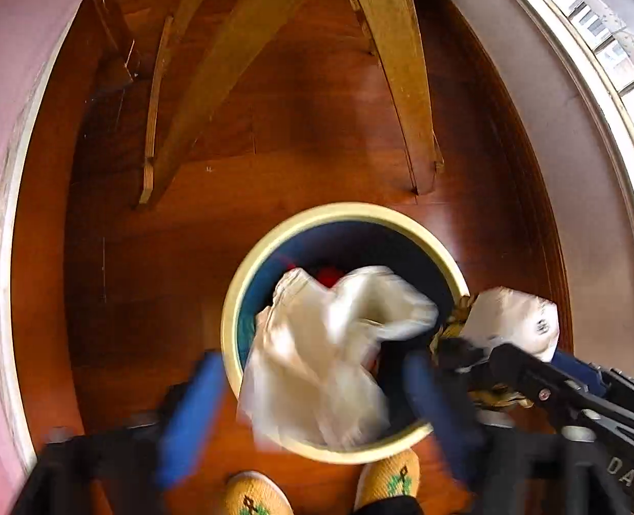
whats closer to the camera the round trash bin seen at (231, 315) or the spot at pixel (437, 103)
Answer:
the round trash bin seen at (231, 315)
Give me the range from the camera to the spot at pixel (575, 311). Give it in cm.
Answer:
about 49.5 centimeters
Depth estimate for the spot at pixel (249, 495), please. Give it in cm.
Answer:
about 38.6 centimeters
